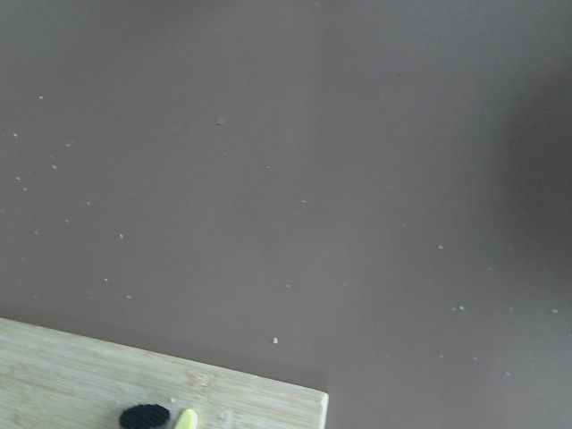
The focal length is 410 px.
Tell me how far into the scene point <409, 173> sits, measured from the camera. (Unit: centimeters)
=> 26.7
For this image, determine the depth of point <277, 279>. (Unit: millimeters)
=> 289
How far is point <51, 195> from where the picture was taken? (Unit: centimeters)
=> 33.7
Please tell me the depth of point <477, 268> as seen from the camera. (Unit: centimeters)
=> 25.7
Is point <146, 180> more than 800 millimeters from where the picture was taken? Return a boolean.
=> false
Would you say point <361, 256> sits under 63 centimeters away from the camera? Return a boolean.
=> true
